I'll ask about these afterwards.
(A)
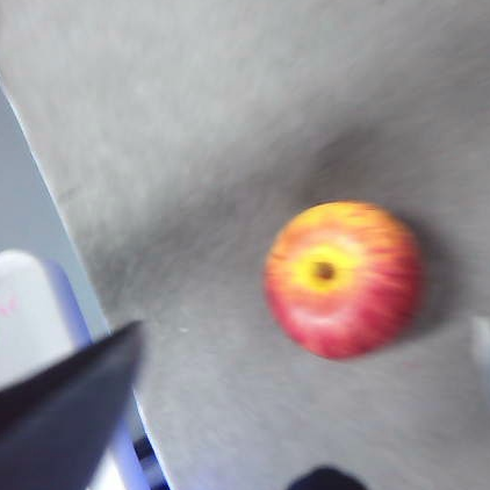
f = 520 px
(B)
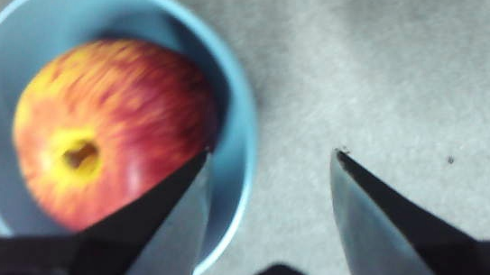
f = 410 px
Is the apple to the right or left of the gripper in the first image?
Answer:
right
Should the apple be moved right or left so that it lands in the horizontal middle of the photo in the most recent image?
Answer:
right
